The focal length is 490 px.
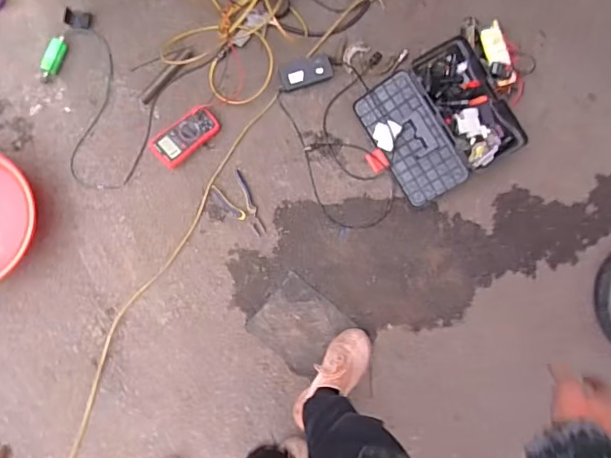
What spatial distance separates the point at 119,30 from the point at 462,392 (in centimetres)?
137.5

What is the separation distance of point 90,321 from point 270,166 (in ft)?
2.085

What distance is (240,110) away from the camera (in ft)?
4.385

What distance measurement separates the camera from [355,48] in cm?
137.6

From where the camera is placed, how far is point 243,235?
4.400 feet

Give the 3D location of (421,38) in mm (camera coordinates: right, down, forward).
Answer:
(340, -561, 1418)

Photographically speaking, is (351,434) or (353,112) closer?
(351,434)

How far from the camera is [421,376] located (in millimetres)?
1321

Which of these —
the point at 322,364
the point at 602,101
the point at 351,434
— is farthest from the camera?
the point at 602,101

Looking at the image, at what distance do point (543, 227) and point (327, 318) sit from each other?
26.90 inches

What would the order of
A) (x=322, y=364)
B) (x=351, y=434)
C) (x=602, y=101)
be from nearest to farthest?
(x=351, y=434) < (x=322, y=364) < (x=602, y=101)

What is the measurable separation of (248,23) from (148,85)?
0.325 metres

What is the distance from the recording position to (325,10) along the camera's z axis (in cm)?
139.2

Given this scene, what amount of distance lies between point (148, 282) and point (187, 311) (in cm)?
13.0

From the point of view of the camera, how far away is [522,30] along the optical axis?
143.9 cm

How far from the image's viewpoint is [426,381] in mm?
1319

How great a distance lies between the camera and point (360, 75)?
4.503 feet

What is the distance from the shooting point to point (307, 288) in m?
1.336

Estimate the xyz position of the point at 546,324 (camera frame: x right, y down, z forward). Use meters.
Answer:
(0.695, 0.277, 1.396)

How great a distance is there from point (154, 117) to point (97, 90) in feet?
0.573

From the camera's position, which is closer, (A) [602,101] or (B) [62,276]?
(B) [62,276]

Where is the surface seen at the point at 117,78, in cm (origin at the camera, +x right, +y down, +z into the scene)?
(-52.0, -41.7, 134.2)
